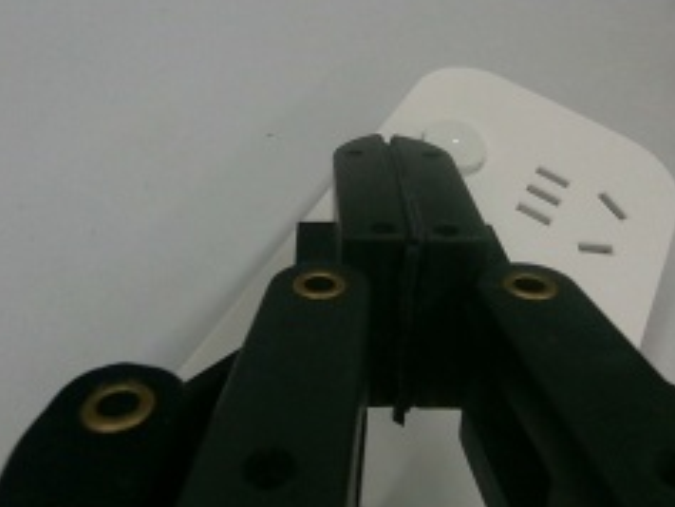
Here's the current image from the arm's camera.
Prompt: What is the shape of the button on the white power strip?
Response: Round and slightly domed

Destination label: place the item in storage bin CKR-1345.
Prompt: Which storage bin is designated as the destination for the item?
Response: The designated destination is storage bin CKR-1345.

Prompt: Find the depth of the power strip at pixel (x=590, y=197). In cm, please. Answer in a sentence.
Response: From the lens, the power strip at pixel (x=590, y=197) is about 13.7 centimeters away.

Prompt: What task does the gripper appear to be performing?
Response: The gripper appears to be reaching toward the button on a power strip, possibly to press it.

Prompt: How far does the camera sit from the spot at pixel (x=642, y=237)? In cm, please. Answer in a sentence.
Response: The spot at pixel (x=642, y=237) is at a depth of 13.2 centimeters.

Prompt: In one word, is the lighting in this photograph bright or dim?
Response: Dim

Prompt: Now find how far the spot at pixel (x=670, y=320) is from the power strip at pixel (x=590, y=197). In cm, please. Answer in a sentence.
Response: In the real scene, the power strip at pixel (x=590, y=197) and the spot at pixel (x=670, y=320) are separated by 4.7 centimeters, point to point.

